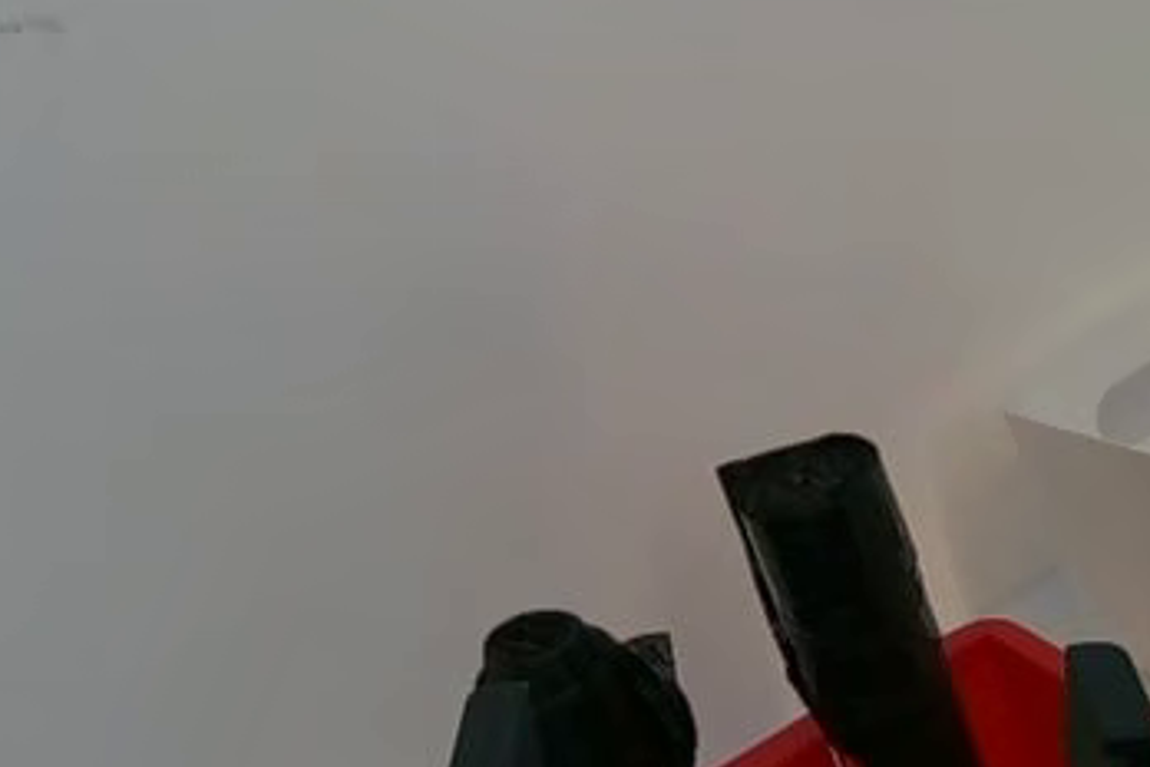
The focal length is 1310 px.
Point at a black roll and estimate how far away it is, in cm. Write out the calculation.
Pixel: (831, 560)
Endpoints: (814, 713), (945, 668)
Size in pixels = √((945 - 814)² + (713 - 668)²) = 139 px
Real size ≈ 4.1 cm
Depth = focal length · real size / size in pixels = 1310 · 4.1 / 139 = 38.6 cm
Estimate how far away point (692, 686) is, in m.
0.51
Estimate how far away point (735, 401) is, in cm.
50.7
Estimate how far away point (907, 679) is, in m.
0.38
